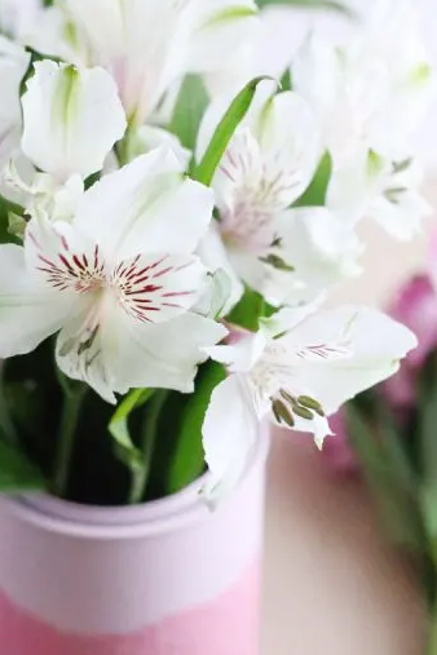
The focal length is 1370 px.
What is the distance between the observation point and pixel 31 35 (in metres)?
0.41

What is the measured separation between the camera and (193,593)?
1.62 feet

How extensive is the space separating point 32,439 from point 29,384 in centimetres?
2

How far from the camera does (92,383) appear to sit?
364mm

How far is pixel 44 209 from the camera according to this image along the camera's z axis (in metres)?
0.34

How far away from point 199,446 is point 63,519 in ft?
0.18

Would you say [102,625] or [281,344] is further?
[102,625]

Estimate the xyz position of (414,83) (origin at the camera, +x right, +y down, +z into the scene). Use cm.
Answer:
(6, -8, 43)

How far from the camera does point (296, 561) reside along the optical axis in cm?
65

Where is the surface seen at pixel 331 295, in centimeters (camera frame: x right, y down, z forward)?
(6, -2, 77)

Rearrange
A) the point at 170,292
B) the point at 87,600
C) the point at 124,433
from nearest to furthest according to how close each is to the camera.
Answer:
the point at 170,292, the point at 124,433, the point at 87,600

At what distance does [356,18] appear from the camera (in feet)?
1.99

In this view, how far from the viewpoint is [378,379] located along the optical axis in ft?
1.24

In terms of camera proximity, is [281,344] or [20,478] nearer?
[281,344]

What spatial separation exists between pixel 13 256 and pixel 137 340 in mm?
39

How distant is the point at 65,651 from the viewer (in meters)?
0.50

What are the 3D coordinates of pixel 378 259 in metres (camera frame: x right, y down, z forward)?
(0.10, -0.04, 0.82)

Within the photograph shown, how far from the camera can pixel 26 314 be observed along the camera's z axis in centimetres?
36

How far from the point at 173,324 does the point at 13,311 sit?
4 centimetres

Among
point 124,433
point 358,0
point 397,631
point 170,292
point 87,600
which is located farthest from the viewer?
point 358,0

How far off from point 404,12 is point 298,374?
13cm

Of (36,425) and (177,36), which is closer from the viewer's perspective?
(177,36)

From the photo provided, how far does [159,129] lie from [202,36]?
31 millimetres
